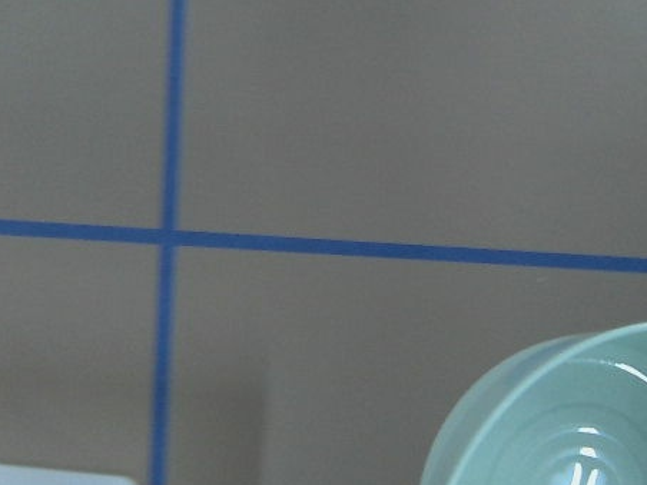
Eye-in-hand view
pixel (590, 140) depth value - 16 in
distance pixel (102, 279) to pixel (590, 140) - 13 in
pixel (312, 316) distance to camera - 16 in
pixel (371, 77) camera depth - 17 in
